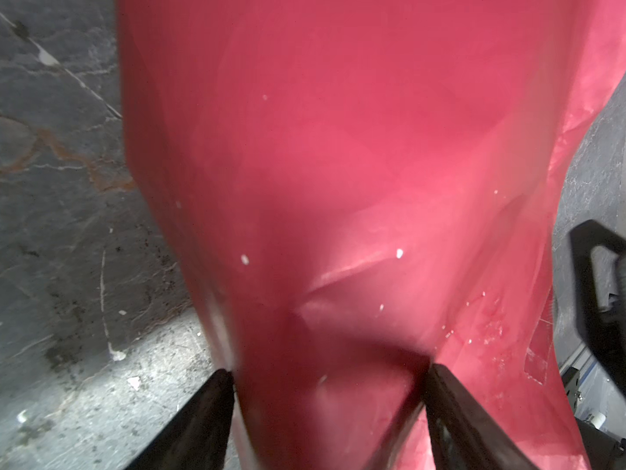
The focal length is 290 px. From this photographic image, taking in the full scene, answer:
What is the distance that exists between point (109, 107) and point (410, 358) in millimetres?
121

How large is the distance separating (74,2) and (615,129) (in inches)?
23.04

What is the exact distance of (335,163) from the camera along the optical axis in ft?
0.171

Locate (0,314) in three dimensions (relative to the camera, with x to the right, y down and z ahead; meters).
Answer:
(-0.095, 0.023, 0.097)

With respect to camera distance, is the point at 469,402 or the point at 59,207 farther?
the point at 59,207

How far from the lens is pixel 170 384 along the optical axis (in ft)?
0.410

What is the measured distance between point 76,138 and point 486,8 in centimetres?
11.9

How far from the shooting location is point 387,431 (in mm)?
83

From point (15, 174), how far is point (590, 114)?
18.7 centimetres

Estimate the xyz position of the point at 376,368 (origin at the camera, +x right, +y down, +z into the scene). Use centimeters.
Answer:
(1.6, 3.1, 7.4)

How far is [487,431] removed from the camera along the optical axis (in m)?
0.063

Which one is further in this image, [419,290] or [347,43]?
[419,290]

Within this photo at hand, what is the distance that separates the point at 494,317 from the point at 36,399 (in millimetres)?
159

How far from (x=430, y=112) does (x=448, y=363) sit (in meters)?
0.079

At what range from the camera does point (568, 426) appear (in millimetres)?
133

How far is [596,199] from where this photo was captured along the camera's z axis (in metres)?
0.376

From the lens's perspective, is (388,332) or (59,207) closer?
(388,332)

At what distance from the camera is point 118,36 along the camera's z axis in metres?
0.099

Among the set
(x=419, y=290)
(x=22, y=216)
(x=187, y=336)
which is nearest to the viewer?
(x=419, y=290)

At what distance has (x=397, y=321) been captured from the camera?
7.2cm

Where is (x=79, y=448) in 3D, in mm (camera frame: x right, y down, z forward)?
(-83, 71, 113)

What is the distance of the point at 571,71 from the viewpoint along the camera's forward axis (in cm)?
8.1

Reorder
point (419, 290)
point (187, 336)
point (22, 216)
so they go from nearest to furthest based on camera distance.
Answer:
point (419, 290)
point (22, 216)
point (187, 336)
